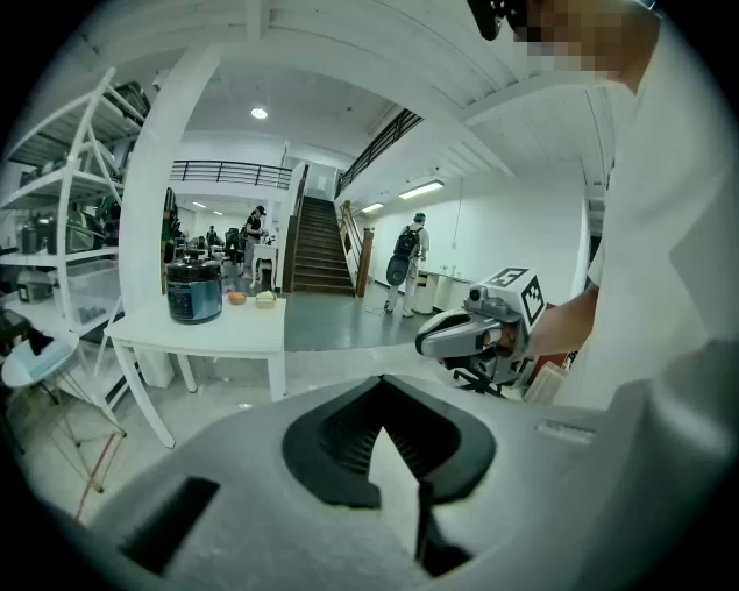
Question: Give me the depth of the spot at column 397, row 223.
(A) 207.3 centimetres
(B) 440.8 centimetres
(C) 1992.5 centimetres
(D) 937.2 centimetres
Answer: B

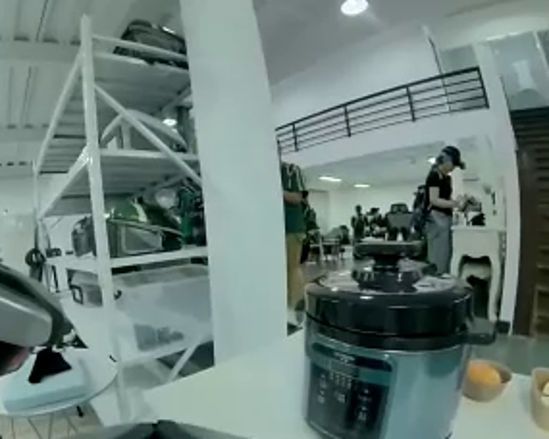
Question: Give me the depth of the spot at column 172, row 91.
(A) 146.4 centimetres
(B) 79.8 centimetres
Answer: A

